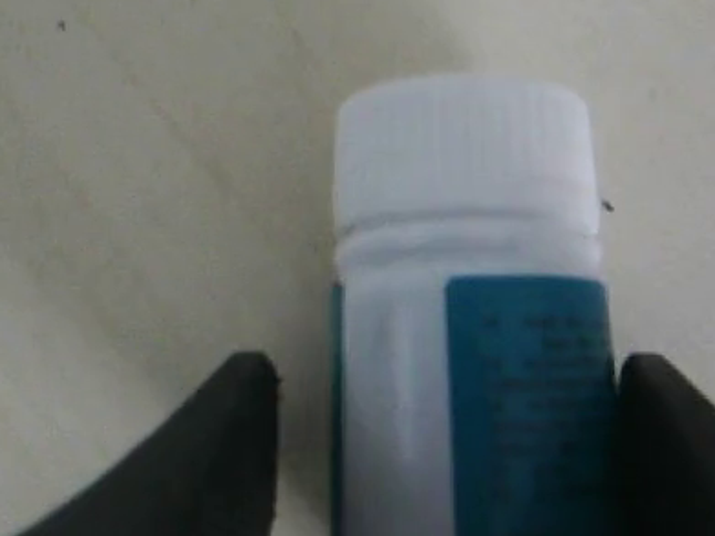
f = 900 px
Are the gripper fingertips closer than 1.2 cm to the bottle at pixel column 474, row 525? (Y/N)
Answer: N
